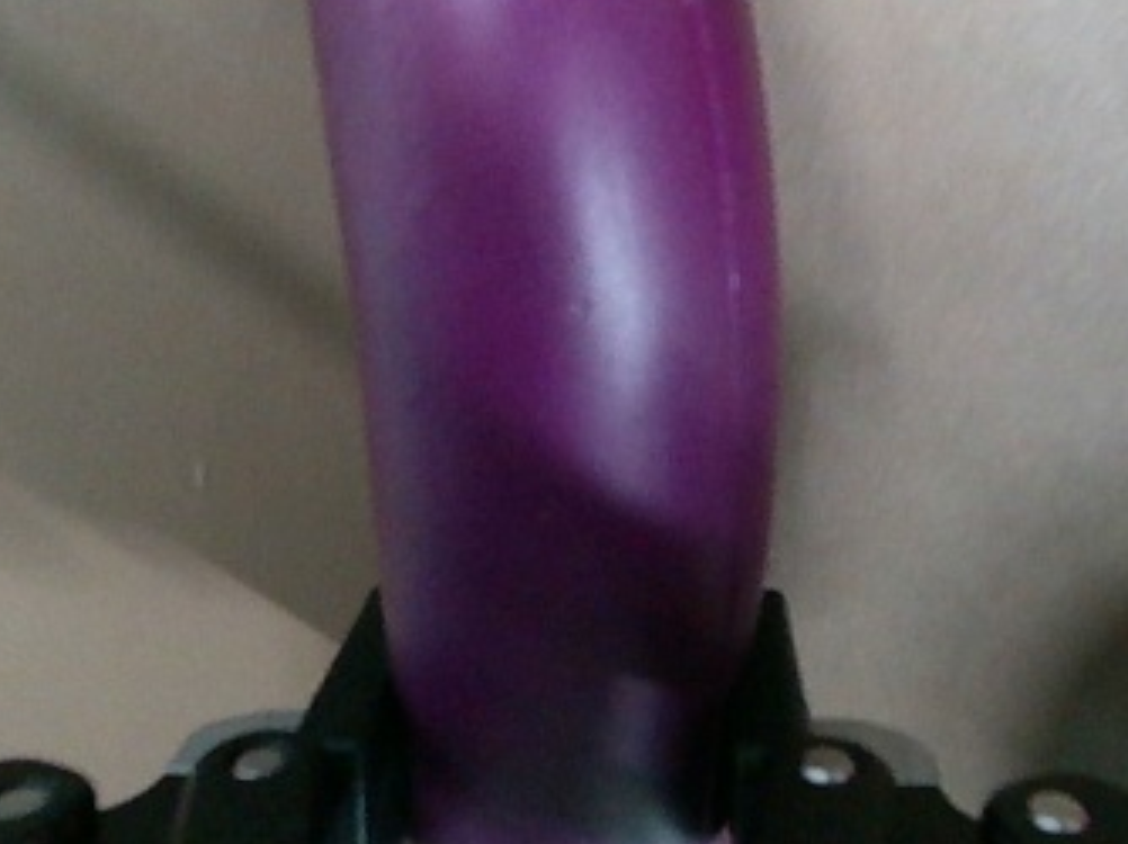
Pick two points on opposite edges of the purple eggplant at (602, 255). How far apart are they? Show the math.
Actual size ~ 3.6 cm
Opposite edges: (351, 279), (771, 240)
Apparent size = sqrt((771 - 351)**2 + (279 - 240)**2) = 422 px
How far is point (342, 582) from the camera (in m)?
0.162
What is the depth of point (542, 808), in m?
0.123
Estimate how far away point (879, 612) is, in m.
0.159
